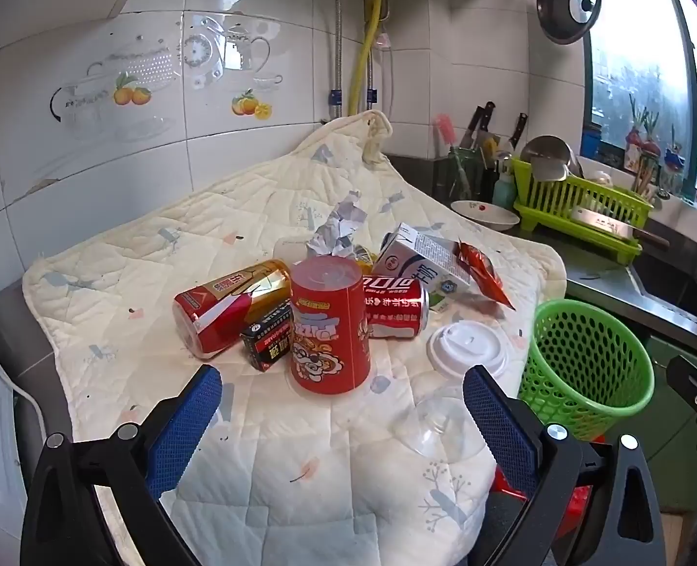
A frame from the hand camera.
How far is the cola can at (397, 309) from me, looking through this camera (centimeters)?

~29.8 cm

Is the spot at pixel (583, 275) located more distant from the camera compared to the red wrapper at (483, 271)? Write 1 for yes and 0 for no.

1

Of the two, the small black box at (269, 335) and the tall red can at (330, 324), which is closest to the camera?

The tall red can

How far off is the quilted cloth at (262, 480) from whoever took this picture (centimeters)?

~18.7 cm

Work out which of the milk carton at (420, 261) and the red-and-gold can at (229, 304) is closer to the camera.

The red-and-gold can

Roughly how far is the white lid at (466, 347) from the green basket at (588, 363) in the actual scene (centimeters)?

~41.0 cm

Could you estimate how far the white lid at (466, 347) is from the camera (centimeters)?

~29.3 cm

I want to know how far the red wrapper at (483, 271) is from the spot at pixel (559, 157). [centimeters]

~51.8 cm

